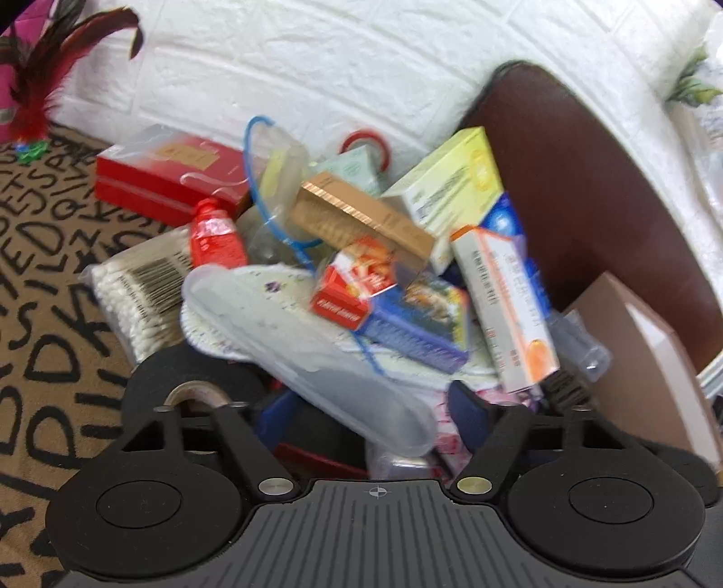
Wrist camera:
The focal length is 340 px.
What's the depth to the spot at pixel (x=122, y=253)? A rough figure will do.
Looks like 163 mm.

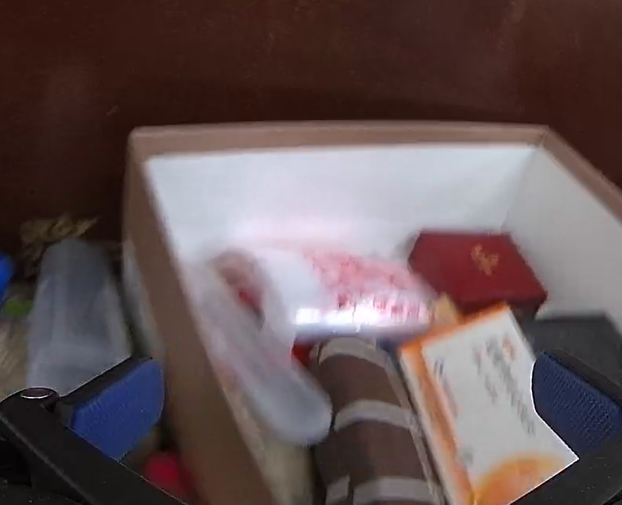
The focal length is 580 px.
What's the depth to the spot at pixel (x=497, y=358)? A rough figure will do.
Looks like 299 mm.

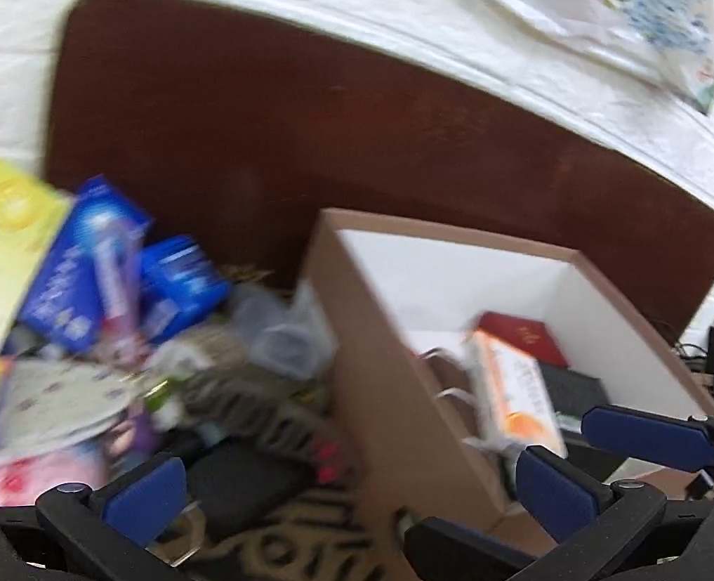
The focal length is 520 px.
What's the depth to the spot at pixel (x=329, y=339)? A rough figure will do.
Looks like 374 mm.

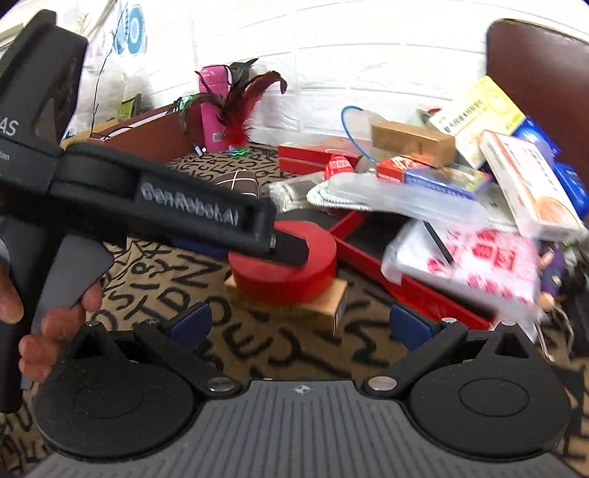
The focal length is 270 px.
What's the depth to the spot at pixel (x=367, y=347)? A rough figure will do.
Looks like 164 mm.

